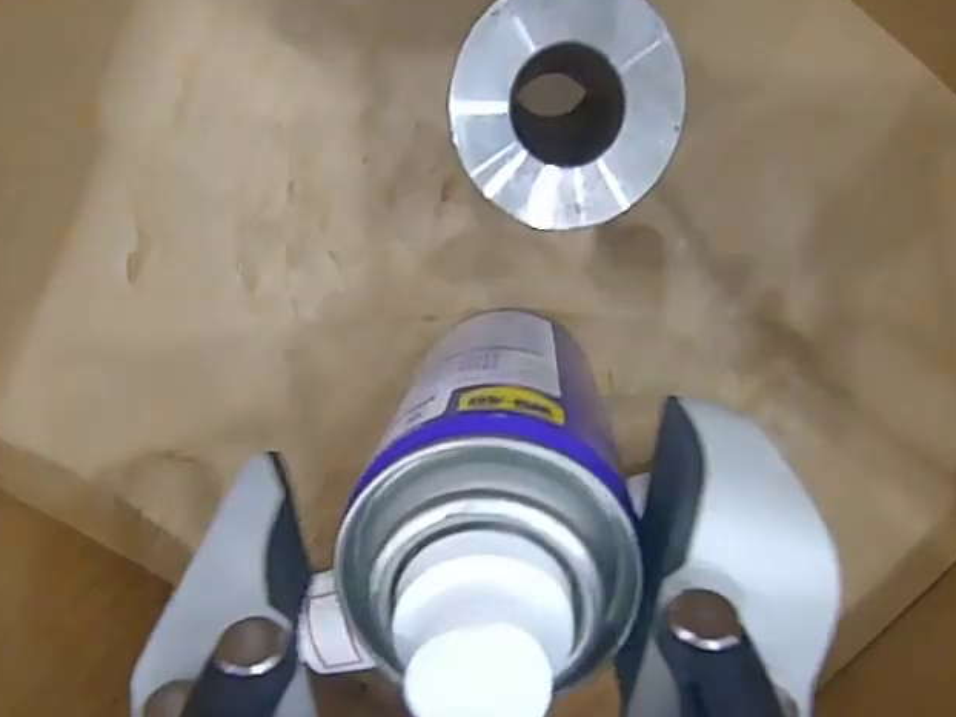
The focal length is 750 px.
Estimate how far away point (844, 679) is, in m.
0.215
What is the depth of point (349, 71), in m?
0.165
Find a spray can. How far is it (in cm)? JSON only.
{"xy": [489, 566], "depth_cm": 8.5}
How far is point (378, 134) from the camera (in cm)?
17.0
